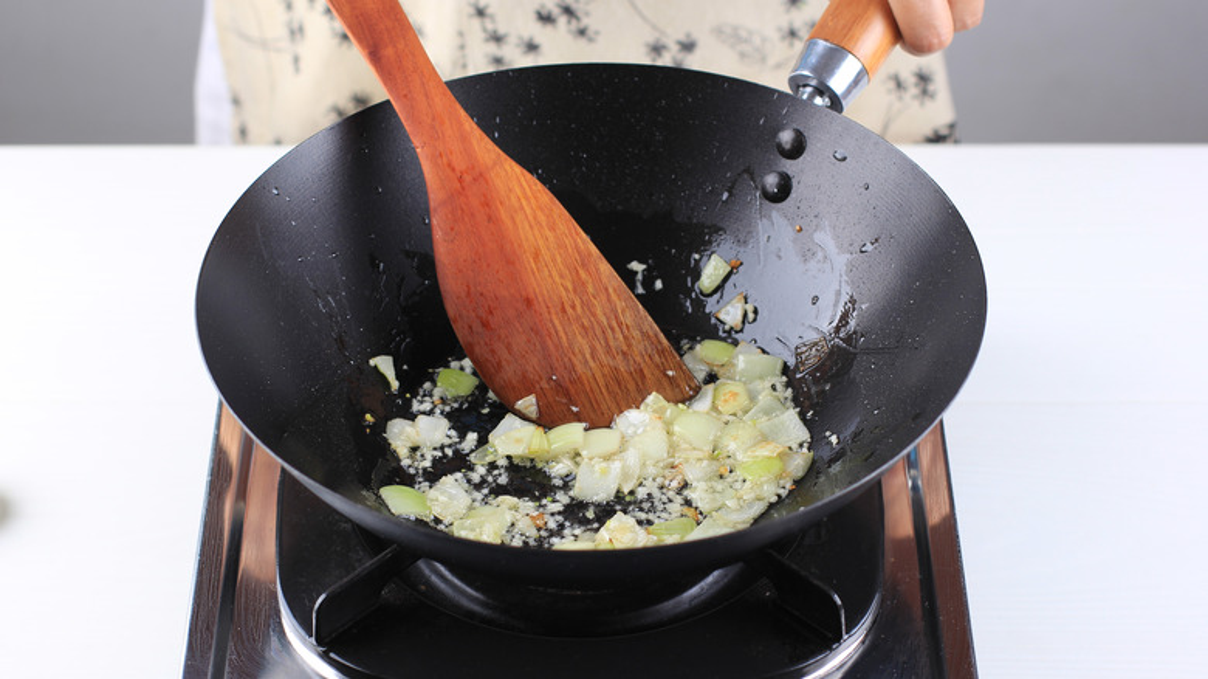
viewer distance to the wooden spatula blade near <547, 307>	67.8 centimetres
the point at <668, 402> distance from lens	68.9 centimetres
true distance the point at <333, 264> to the metal ferrule on handle near <827, 75>	20.7 centimetres
